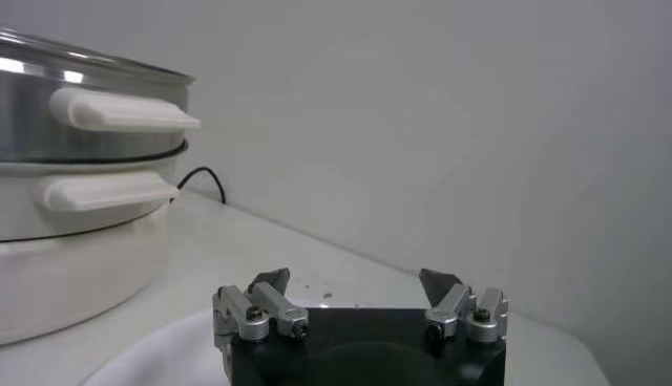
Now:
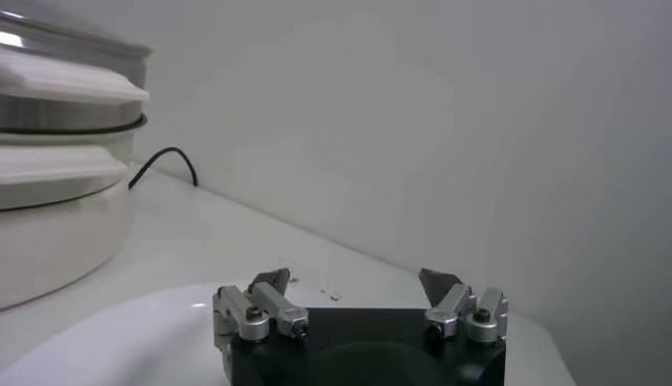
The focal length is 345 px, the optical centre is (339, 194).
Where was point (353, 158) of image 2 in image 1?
[379, 173]
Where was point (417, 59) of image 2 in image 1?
[441, 75]
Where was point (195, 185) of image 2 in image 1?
[224, 202]
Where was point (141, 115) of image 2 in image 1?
[183, 140]
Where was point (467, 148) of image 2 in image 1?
[494, 160]
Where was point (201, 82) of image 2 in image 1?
[228, 103]
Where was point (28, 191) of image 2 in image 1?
[92, 216]
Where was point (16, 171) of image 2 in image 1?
[88, 199]
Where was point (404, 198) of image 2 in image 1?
[432, 211]
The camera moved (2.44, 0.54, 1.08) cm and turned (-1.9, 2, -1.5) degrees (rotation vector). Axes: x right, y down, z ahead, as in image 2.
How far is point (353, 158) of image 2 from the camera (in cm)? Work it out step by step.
Same point in image 1: (379, 173)
Lens distortion: small
Without the rotation = (379, 173) rotated by (1.9, -2, 1.5) degrees = (368, 162)
Disparity in x = 368 - 353 = 15 px
Pixels from centre = 368 - 339 = 29 px
Depth = (focal length * move right - pixels from centre * move ahead) / disparity = (345 * 2.44 - 29 * 1.08) / 15 = (841.8 - 31.32) / 15 = 810.48 / 15 = 54.0 cm
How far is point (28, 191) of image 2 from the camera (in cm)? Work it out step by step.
Same point in image 1: (92, 216)
Lens distortion: small
Without the rotation = (92, 216) rotated by (1.9, -2, 1.5) degrees = (73, 198)
Disparity in x = 73 - 28 = 45 px
Pixels from centre = 73 - 339 = -266 px
Depth = (focal length * move right - pixels from centre * move ahead) / disparity = (345 * 2.44 - (-266) * 1.08) / 45 = (841.8 - (-287.28)) / 45 = 1129.08 / 45 = 25.1 cm
